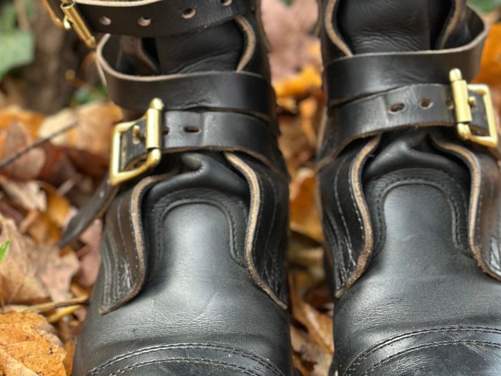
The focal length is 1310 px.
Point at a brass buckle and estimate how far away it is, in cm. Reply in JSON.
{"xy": [149, 144], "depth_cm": 62.2}
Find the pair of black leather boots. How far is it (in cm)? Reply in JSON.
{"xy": [384, 202], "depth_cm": 62.4}
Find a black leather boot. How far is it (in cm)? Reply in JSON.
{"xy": [428, 198], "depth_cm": 62.1}
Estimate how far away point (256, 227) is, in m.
0.619
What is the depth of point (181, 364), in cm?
56.2
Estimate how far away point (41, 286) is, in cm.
69.9
